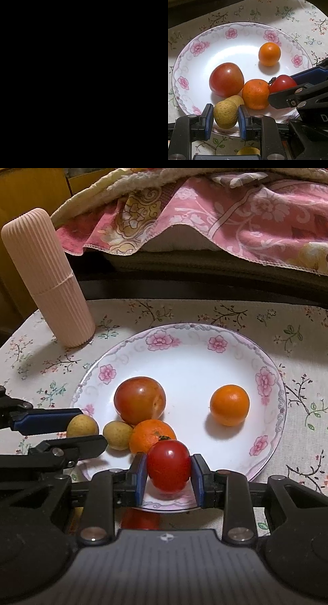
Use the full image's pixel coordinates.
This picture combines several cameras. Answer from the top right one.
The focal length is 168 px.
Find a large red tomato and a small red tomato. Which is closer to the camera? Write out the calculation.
Large red tomato: pixel (227, 79), depth ≈ 18.5 cm
Small red tomato: pixel (283, 83), depth ≈ 16.4 cm
Comparison: 16.4 < 18.5
Closer: small red tomato
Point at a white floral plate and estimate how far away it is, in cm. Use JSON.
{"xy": [205, 50], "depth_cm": 25.2}
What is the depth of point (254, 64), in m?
0.240
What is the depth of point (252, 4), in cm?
30.7
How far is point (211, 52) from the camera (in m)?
0.255
